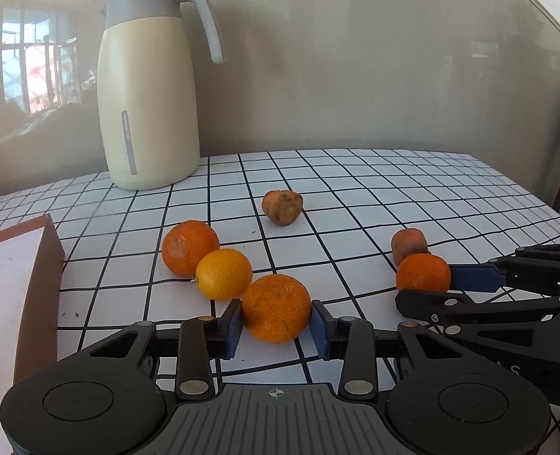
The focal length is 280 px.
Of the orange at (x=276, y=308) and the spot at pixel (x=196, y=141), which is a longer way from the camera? The farther one is the spot at pixel (x=196, y=141).
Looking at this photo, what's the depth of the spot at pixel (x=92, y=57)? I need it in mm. About 317 mm.
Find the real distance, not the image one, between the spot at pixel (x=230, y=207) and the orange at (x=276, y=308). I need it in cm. ~18 cm
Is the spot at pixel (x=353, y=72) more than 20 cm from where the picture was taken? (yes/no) Yes.
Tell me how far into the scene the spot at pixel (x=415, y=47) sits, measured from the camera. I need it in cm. Maybe 42 cm.
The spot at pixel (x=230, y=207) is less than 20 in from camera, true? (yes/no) Yes.
